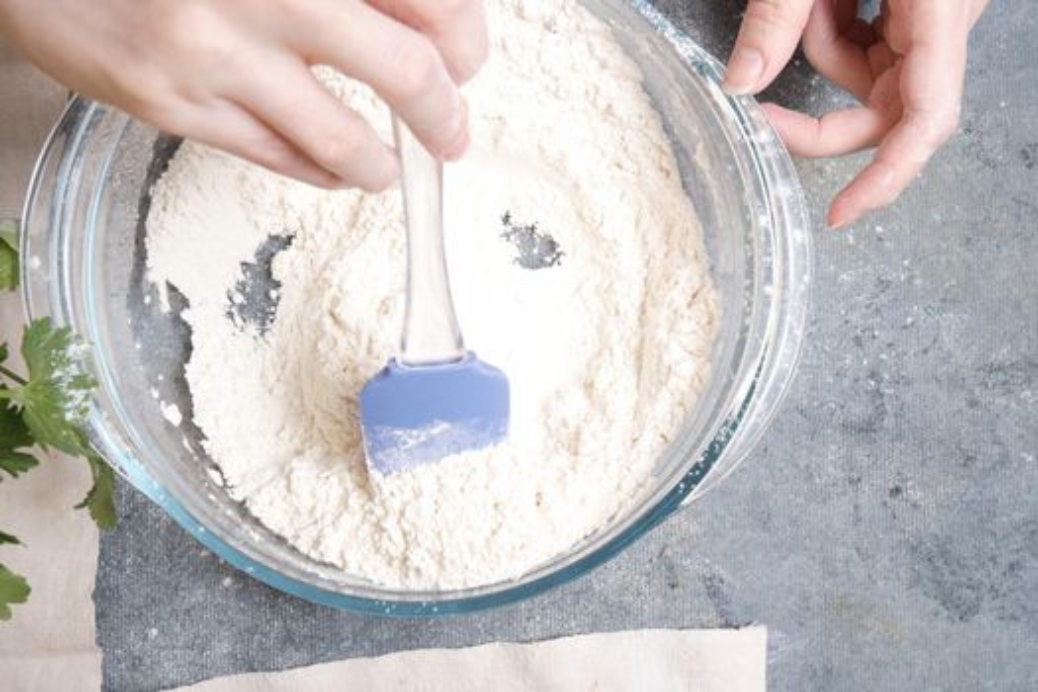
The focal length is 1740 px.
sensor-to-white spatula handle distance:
598 mm.
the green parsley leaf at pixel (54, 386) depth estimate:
604 mm.
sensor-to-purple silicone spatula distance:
621 mm.
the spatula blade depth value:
623 mm.
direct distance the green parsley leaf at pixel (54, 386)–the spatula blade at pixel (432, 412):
132 mm.
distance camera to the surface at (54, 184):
633 mm.
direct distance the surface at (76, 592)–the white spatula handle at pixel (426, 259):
210 mm.
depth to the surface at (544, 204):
668 mm.
